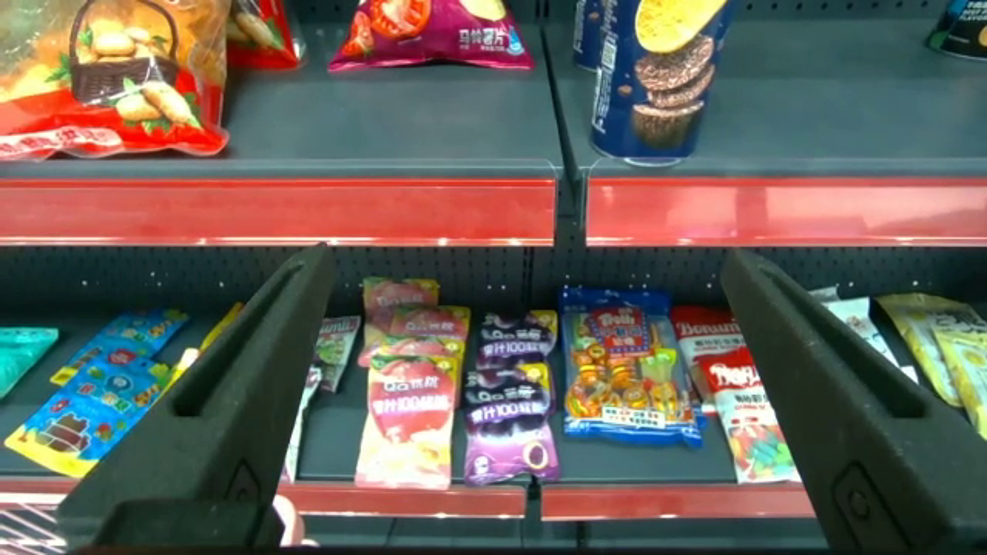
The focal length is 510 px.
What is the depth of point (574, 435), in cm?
60.2
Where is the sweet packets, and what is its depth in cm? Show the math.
Pixel: (509, 401)
Endpoints: (466, 399), (552, 397)
Size in the image = √((552 − 466)² + (399 − 397)²) = 86 px
True size ≈ 10.7 cm
Depth = focal length × true size / size in the image = 510 × 10.7 / 86 = 63.5 cm
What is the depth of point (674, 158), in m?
0.299
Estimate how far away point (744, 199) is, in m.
0.298
